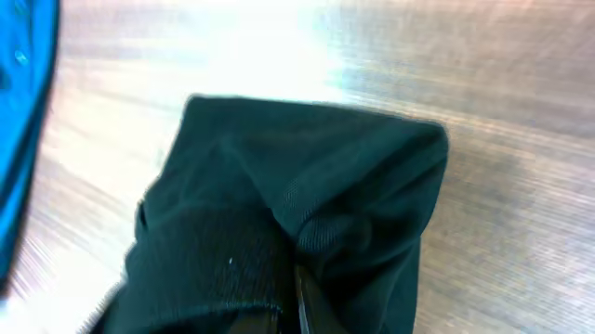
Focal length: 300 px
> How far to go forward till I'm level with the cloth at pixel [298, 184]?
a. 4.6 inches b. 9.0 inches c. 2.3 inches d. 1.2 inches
c.
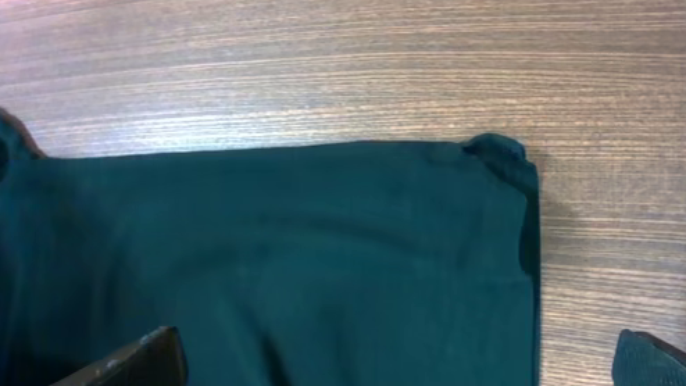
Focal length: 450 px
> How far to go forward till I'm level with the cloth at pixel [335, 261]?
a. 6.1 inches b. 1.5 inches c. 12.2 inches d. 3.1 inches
a.
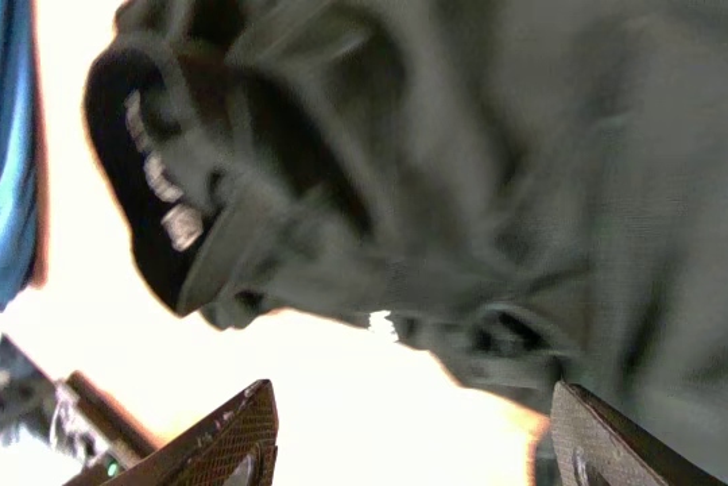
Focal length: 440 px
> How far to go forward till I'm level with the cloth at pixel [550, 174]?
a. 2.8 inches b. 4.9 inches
a.
